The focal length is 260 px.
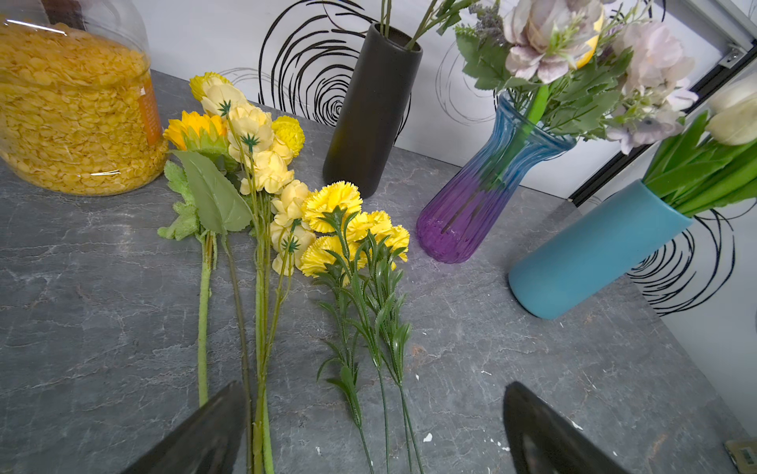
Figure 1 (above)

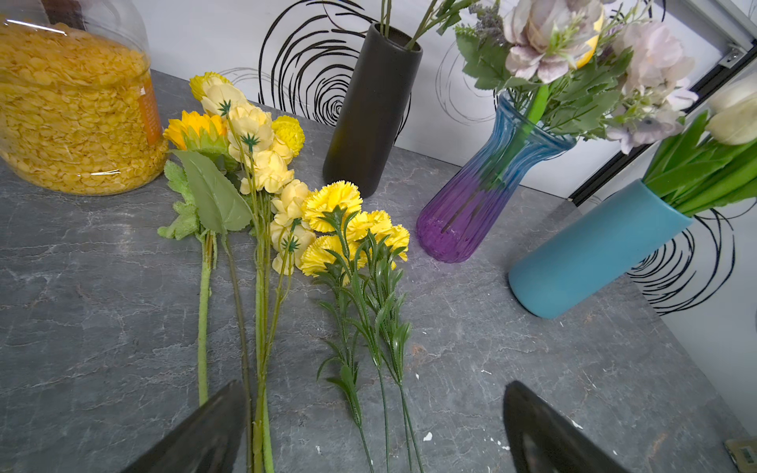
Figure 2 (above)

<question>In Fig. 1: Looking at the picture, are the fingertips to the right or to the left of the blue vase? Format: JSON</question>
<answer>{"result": "left"}</answer>
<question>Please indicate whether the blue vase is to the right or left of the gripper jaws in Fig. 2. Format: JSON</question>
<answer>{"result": "right"}</answer>
